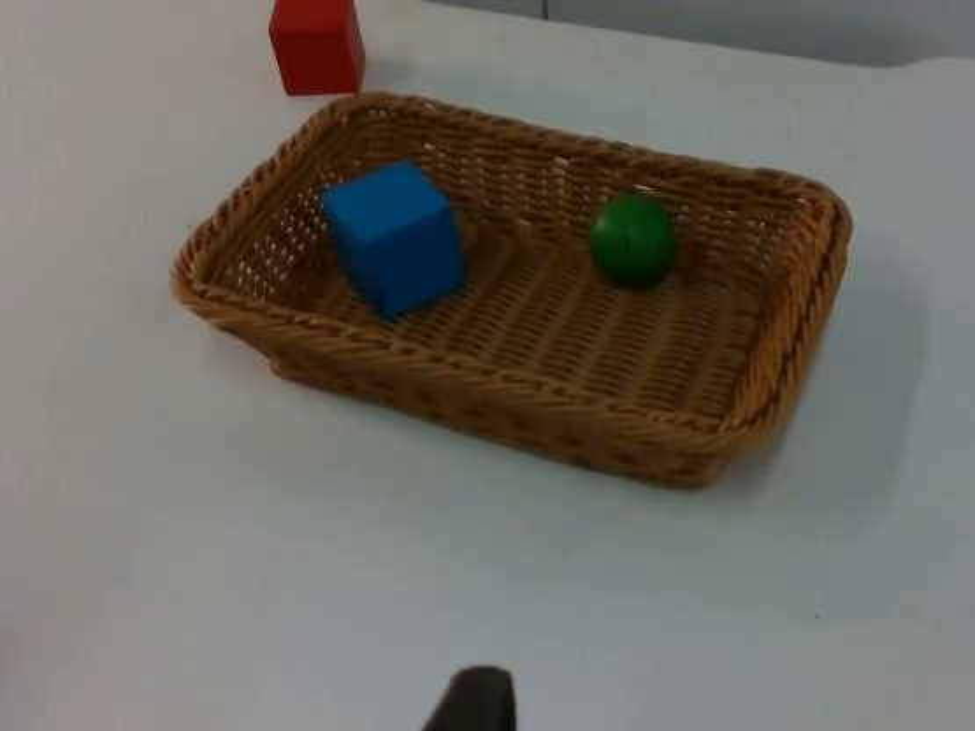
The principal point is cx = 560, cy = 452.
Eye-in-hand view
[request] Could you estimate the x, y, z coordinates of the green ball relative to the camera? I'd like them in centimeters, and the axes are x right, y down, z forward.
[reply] [3.7, -11.1, 53.0]
